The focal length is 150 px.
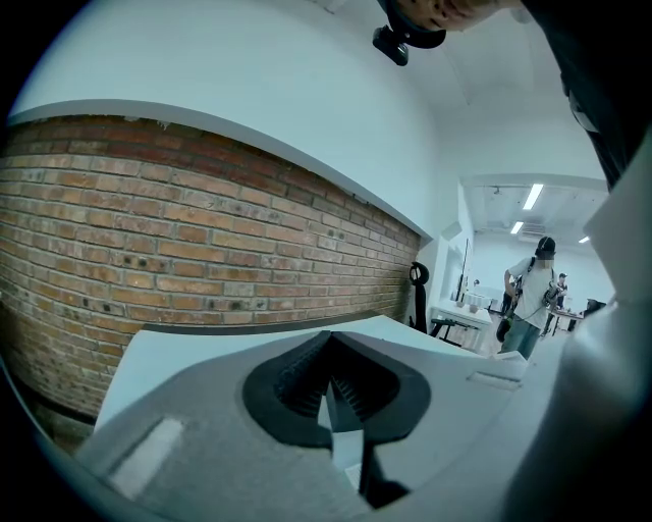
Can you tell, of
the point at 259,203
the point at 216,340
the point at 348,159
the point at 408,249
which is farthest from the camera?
the point at 408,249

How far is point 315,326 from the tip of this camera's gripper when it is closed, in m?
0.61

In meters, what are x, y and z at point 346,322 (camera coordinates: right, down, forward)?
(0.106, 0.338, 0.764)

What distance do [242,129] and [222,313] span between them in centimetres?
61.6

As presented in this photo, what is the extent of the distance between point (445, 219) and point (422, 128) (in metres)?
0.87

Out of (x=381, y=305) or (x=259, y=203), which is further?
(x=381, y=305)

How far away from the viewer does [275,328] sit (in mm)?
575

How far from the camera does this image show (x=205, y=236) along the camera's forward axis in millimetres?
427

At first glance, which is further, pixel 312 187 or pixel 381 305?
pixel 381 305

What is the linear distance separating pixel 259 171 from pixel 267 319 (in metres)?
0.58

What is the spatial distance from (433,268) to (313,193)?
128.7 cm

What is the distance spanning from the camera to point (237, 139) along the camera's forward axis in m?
0.39

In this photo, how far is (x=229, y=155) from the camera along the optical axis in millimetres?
425

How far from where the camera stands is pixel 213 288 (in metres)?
0.46

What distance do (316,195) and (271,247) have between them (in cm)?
30.2

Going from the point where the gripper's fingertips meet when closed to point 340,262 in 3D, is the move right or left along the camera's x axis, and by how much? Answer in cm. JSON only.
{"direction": "right", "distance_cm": 6.5}

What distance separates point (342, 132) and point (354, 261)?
636mm

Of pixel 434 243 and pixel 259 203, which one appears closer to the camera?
pixel 259 203

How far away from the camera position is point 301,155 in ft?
1.55

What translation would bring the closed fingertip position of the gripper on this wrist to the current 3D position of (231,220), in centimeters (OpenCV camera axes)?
(-33.4, -18.2, 36.3)

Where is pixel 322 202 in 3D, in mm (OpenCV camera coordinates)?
(-19, -255, 678)

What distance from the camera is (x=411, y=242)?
4.161ft

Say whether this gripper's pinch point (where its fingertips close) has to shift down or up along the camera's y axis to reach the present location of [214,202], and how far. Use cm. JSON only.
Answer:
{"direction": "up", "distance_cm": 23.9}

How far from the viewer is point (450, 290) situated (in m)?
2.27

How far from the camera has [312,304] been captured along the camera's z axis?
0.72 metres

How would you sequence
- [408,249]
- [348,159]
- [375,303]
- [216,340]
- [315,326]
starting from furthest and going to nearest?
[408,249] → [375,303] → [315,326] → [348,159] → [216,340]

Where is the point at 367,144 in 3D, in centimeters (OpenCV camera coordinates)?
(19.4, -54.4, 62.4)
